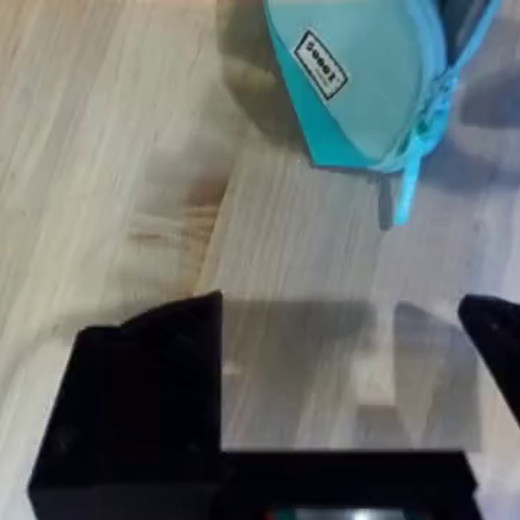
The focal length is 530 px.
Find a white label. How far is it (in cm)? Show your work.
Pixel: (322, 61)
Endpoints: (299, 41), (339, 91)
Span in the image = √((339 − 299)² + (91 − 41)²) = 64 px
Physical span ≈ 3.4 cm
Distance from the camera = focal length × physical span / span in the image = 530 × 3.4 / 64 = 28.2 cm
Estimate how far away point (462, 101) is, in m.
0.302
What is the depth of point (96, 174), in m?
0.296
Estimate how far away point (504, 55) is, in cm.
30.6
